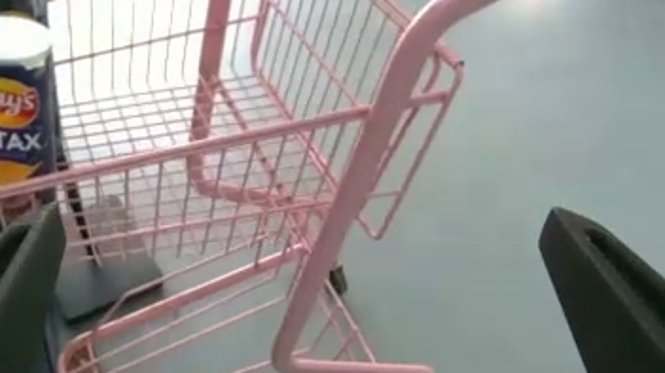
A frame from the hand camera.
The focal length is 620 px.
Prompt: What's farther from the viewpoint: the surface at <497, 82> or the surface at <552, 186>?
Response: the surface at <497, 82>

Prompt: Depth estimate for the surface at <42, 65>, please.
Response: about 0.48 m

Prompt: What's the as-the-crow-flies distance from the surface at <42, 65> to the surface at <201, 319>?
Response: about 0.84 m

Prompt: how far away is the surface at <537, 19> from the camera in this shot
Response: about 2.24 m

Prompt: What's the range from the camera to the surface at <423, 226>?
Response: about 1.51 m

Prompt: which is nearer, the surface at <201, 319> or the surface at <624, 159>
Response: the surface at <201, 319>

